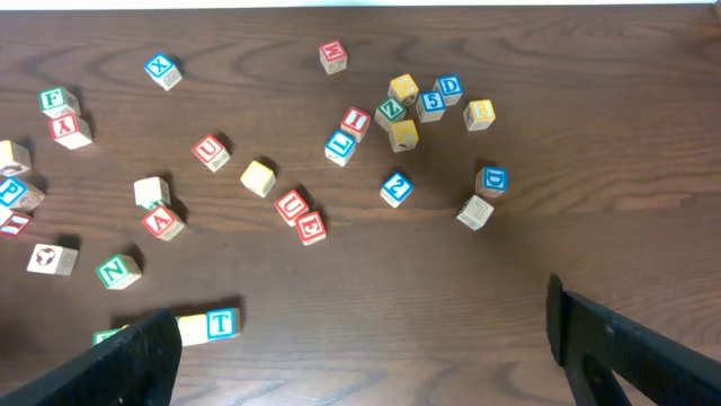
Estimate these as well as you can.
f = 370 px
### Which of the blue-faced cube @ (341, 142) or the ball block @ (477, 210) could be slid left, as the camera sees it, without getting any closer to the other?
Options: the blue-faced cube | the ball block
the blue-faced cube

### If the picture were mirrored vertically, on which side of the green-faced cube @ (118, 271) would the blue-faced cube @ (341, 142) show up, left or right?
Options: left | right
right

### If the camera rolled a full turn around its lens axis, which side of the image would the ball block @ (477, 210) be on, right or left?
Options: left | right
right

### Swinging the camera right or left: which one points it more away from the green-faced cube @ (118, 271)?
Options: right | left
right

